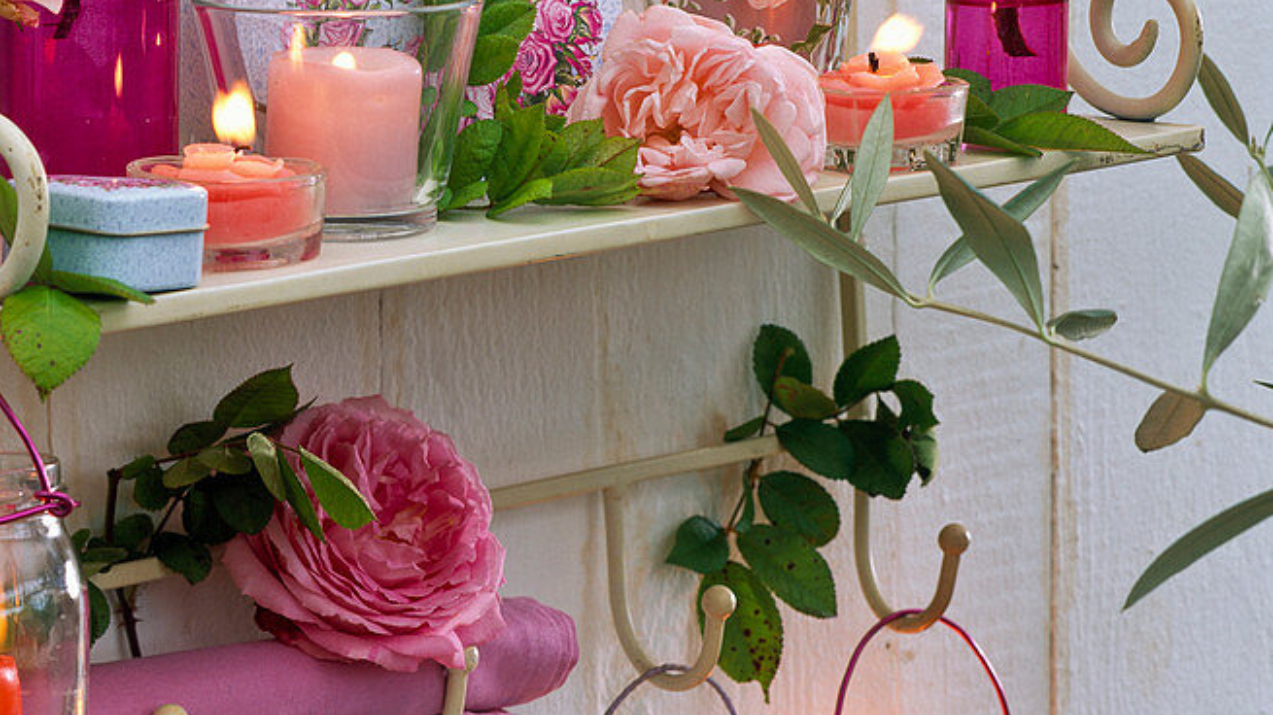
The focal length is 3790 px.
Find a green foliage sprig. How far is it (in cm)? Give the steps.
Position in the image: (791, 498)
Edges: (723, 673), (883, 335)
Apparent size = √((883 − 723)² + (673 − 335)²) = 374 px
Real size ≈ 12.3 cm
Distance from the camera = focal length × real size ÷ apparent size = 3790 × 12.3 ÷ 374 = 124.6 cm
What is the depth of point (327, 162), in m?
1.018
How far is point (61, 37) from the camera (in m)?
1.017
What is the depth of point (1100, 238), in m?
1.401
